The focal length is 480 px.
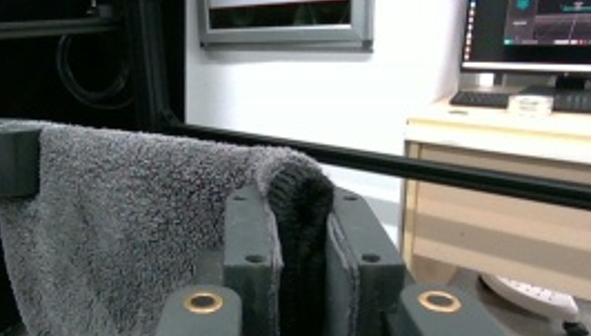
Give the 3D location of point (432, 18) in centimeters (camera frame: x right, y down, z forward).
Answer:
(37.7, -41.5, 141.7)

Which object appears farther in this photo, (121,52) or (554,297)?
(554,297)

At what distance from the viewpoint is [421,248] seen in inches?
56.71

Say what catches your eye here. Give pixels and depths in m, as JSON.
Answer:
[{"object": "towel", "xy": [294, 194], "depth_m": 0.106}]

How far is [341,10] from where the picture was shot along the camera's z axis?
4.403 feet

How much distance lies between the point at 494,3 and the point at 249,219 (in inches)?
65.43

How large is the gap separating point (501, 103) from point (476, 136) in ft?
0.851

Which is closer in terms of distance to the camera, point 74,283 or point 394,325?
point 394,325

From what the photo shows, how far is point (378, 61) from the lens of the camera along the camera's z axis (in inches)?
52.96

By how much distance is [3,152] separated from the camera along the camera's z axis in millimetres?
157

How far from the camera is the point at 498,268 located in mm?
1322

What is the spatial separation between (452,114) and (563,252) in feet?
1.428

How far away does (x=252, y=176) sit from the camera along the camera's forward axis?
10.9 cm

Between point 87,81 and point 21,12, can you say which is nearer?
point 21,12

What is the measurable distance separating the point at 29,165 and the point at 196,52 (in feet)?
5.218

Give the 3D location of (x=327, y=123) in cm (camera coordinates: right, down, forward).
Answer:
(9.2, -13.1, 147.4)

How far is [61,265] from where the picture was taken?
167mm

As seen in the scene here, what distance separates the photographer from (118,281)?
15.3 cm
